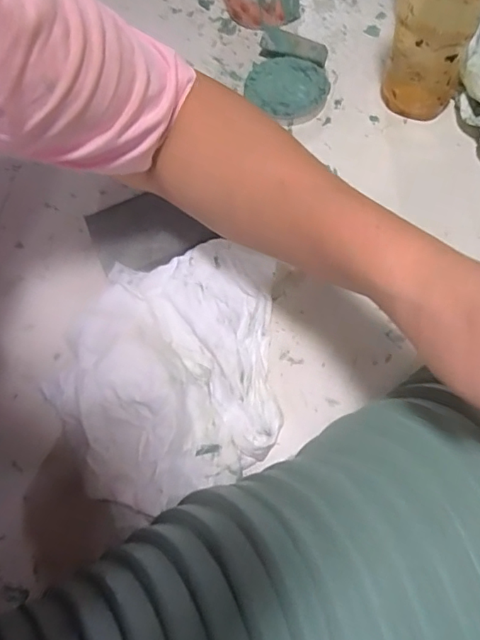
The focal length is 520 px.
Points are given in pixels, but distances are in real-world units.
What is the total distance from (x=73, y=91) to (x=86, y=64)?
0.55 inches

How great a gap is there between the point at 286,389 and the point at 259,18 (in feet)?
1.376

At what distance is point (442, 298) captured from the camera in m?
0.199

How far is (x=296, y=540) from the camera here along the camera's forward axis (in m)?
0.240

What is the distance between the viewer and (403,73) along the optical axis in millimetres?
435

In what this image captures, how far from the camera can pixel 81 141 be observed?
27.5 cm

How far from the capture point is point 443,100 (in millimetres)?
451

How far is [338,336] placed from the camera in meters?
0.404

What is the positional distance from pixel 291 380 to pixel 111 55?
9.75 inches

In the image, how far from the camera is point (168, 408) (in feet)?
1.141

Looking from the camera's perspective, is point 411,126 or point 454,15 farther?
point 411,126

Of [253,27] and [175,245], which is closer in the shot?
[175,245]

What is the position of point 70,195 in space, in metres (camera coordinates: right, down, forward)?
(-0.154, -0.117, 0.486)

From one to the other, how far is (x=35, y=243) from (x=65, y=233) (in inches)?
1.04

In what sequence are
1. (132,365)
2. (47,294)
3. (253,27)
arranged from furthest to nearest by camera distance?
(253,27) → (47,294) → (132,365)

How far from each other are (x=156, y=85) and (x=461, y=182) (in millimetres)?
298

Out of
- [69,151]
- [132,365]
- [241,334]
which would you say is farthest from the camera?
[241,334]

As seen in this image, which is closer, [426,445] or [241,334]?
[426,445]

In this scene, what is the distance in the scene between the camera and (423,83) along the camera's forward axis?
43.2 cm

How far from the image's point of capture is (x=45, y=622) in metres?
0.262

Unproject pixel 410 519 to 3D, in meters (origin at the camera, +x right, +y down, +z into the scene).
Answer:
(0.076, 0.087, 0.233)

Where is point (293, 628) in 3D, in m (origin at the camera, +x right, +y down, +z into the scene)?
(0.023, 0.123, 0.224)

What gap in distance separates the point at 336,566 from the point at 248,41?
0.530 m
